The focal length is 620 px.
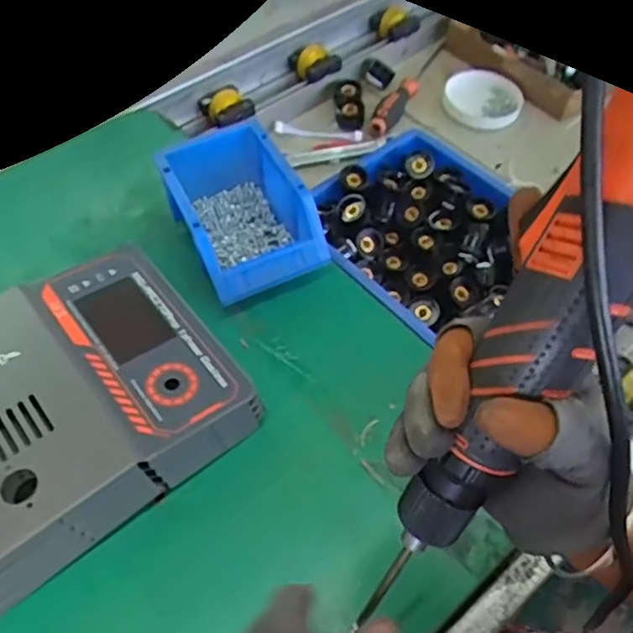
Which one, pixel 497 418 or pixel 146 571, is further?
pixel 146 571

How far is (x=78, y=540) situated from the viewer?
40.5 cm

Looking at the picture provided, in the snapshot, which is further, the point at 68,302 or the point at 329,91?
the point at 329,91

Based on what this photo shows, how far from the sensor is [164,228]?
23.62 inches

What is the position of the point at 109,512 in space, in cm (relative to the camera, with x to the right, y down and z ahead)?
(-13.8, 13.0, 41.3)

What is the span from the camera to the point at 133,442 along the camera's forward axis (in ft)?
1.31

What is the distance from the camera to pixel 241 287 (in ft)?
1.72

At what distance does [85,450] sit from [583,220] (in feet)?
1.06

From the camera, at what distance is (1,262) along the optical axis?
584mm

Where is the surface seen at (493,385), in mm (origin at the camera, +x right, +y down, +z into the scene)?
(68, 27, 238)

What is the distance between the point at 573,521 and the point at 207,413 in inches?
9.54

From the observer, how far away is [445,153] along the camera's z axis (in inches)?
26.01

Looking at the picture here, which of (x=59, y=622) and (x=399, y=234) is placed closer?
(x=59, y=622)

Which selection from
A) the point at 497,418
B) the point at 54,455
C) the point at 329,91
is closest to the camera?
the point at 497,418

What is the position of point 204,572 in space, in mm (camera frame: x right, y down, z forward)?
(-77, 175, 424)

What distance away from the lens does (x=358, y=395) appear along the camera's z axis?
486mm

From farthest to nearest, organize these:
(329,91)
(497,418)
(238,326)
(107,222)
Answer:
(329,91)
(107,222)
(238,326)
(497,418)

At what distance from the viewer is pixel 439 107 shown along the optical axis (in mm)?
846

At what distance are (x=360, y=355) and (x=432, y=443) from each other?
267 mm

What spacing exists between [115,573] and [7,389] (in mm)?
146

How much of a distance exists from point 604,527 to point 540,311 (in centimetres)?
10.8

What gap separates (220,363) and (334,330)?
0.392ft

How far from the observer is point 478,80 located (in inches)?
32.44
